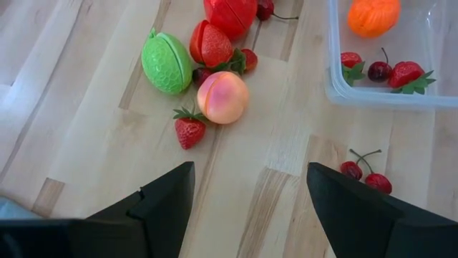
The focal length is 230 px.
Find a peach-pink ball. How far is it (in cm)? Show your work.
Pixel: (223, 95)
Edge pixels: (205, 116), (241, 80)
Size in pixels = √((241 − 205)² + (116 − 80)²) = 51 px
Real size ≈ 5.1 cm
Depth = focal length × real size ÷ size in pixels = 230 × 5.1 ÷ 51 = 23.0 cm
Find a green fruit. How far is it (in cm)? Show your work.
Pixel: (166, 60)
Edge pixels: (141, 54), (191, 72)
Size in pixels = √((191 − 141)² + (72 − 54)²) = 53 px
Real size ≈ 5.5 cm
Depth = focal length × real size ÷ size in pixels = 230 × 5.5 ÷ 53 = 23.9 cm
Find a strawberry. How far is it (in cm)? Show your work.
Pixel: (189, 125)
Edge pixels: (175, 130), (205, 125)
Size in pixels = √((205 − 175)² + (130 − 125)²) = 30 px
Real size ≈ 3.3 cm
Depth = focal length × real size ÷ size in pixels = 230 × 3.3 ÷ 30 = 25.3 cm
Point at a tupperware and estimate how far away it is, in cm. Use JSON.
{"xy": [420, 41], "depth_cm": 28.3}
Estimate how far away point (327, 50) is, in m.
0.28
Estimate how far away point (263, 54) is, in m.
0.28
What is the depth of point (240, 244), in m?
0.23
